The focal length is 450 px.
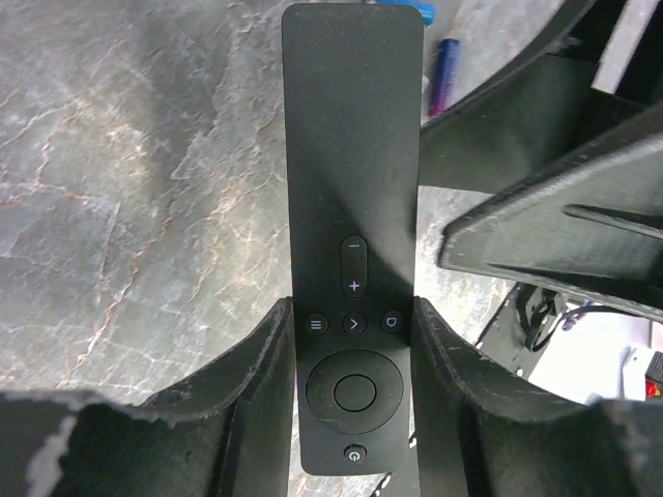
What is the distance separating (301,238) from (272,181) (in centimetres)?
6.9

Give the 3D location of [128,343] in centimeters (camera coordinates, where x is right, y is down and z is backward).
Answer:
(-7.5, 3.5, -17.2)

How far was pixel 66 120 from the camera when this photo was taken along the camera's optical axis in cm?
14.3

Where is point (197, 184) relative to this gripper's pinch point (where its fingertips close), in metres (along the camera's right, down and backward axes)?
(-0.059, -0.043, -0.026)

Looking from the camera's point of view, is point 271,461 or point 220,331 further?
point 220,331

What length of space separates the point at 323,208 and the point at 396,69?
1.70 inches

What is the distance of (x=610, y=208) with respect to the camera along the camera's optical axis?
116 mm

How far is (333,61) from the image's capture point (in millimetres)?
120

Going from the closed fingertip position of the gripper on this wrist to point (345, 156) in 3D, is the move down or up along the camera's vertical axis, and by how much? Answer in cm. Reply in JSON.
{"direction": "up", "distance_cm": 4.5}

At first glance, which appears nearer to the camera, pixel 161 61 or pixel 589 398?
pixel 161 61

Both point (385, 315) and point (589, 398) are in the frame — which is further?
point (589, 398)

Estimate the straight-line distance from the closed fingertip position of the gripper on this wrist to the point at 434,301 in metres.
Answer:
0.161

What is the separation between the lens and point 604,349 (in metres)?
0.594

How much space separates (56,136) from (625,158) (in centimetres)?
16.2

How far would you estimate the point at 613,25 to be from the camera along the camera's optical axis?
0.161 m

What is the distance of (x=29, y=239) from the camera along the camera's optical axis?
144 mm

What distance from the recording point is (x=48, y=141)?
5.56 inches

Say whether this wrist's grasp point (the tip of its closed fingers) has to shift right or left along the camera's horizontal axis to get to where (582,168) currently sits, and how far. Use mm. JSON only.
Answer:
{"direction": "right", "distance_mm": 56}

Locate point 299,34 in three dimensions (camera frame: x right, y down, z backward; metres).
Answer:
(-0.008, -0.056, -0.119)

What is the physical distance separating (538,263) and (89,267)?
0.475 feet

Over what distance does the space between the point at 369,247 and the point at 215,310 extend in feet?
0.286

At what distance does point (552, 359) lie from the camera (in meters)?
0.467

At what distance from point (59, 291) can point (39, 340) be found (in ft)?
0.056

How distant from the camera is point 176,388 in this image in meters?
0.078

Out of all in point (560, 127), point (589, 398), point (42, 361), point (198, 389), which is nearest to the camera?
point (198, 389)

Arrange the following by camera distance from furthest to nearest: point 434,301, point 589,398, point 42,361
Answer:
point 589,398, point 434,301, point 42,361

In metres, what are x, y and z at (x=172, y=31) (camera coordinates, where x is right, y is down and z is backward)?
(-0.054, -0.074, -0.156)
